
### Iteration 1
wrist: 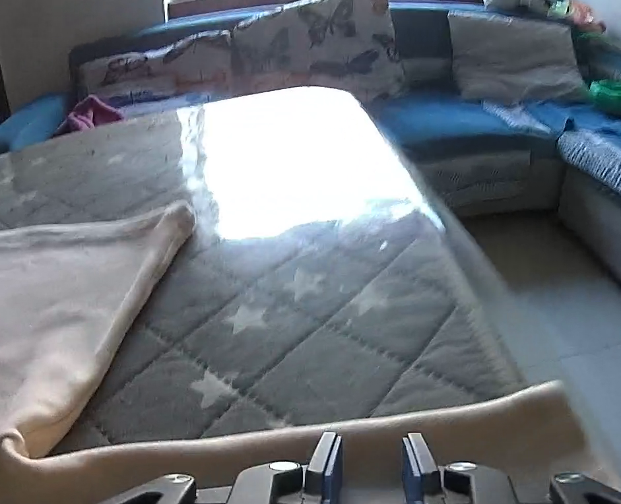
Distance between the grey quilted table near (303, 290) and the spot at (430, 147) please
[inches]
Roughly 49.0 in in a straight line.
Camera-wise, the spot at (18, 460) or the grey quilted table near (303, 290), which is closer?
The spot at (18, 460) is closer to the camera.

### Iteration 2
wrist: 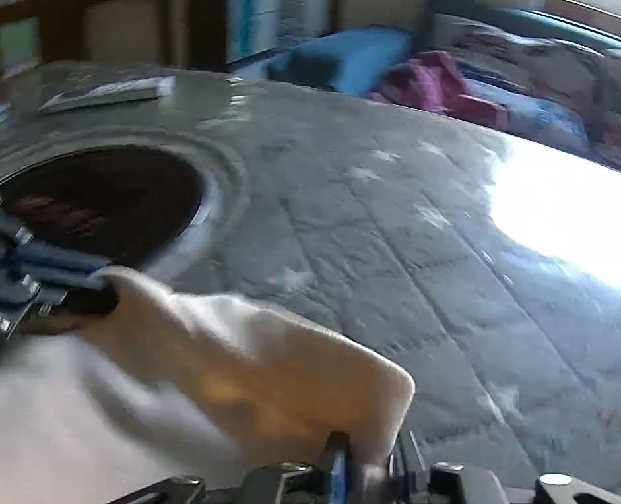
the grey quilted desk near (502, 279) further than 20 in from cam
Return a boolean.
false
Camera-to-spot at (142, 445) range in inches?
Estimated at 6.2 in.
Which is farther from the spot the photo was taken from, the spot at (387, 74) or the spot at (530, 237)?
It's the spot at (387, 74).
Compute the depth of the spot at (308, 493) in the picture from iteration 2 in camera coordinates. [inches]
Close to 3.5 in.
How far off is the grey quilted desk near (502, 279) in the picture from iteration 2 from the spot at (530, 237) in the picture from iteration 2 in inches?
Roughly 2.4 in.
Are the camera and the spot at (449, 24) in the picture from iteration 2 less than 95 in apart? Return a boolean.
true
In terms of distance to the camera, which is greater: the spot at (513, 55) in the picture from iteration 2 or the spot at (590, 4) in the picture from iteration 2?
The spot at (590, 4) in the picture from iteration 2 is further away.
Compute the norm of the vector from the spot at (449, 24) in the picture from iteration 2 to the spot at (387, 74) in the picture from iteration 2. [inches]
Best guess: 14.3 in.
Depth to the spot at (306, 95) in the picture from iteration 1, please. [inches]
I'd say 24.2 in.
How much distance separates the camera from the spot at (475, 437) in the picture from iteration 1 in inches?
Around 6.0 in.
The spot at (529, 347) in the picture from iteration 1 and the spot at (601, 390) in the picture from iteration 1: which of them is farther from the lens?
My answer is the spot at (601, 390) in the picture from iteration 1.
